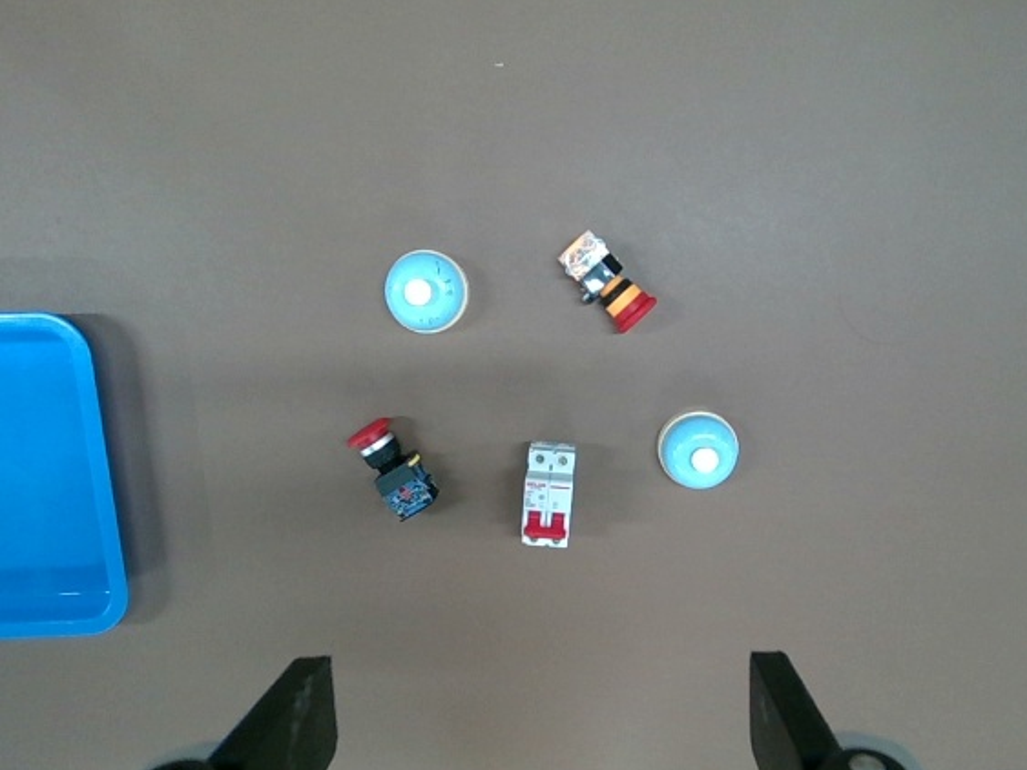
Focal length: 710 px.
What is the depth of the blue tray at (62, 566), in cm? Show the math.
Real span ~ 25.7 cm
Edges: (63, 322), (63, 635)
Apparent span = 635 - 322 = 313 px
Distance from the camera = focal length * real span / apparent span = 710 * 25.7 / 313 = 58.3 cm
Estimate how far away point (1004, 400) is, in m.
0.575
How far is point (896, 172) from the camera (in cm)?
54.3
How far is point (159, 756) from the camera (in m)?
0.628
